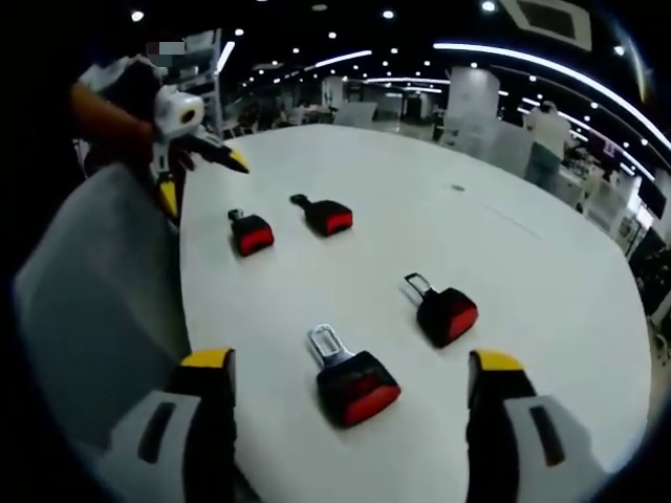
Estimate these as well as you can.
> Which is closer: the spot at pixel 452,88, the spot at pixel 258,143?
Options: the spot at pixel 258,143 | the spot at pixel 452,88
the spot at pixel 258,143
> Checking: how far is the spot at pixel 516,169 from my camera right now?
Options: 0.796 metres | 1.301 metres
0.796 metres
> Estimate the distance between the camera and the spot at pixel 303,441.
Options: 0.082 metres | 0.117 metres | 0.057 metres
0.117 metres
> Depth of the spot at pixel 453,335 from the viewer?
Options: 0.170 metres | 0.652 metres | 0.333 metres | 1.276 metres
0.170 metres
